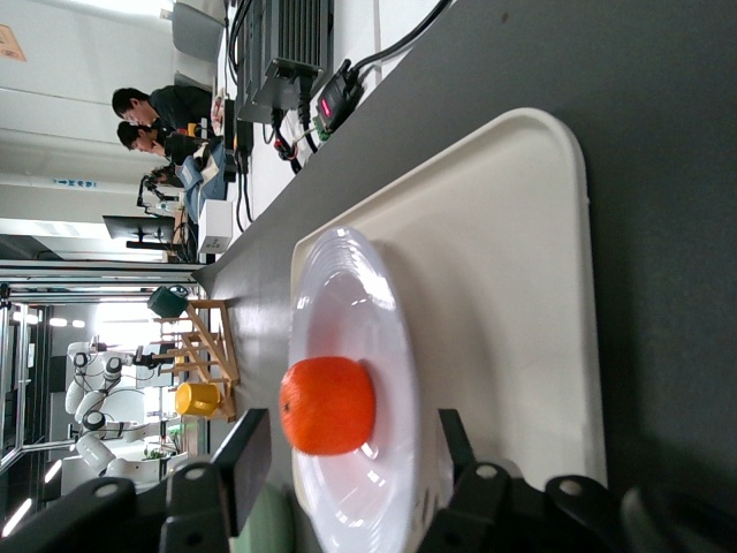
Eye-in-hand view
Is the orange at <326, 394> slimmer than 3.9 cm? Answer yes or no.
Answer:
no
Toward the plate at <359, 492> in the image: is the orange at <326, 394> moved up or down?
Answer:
down
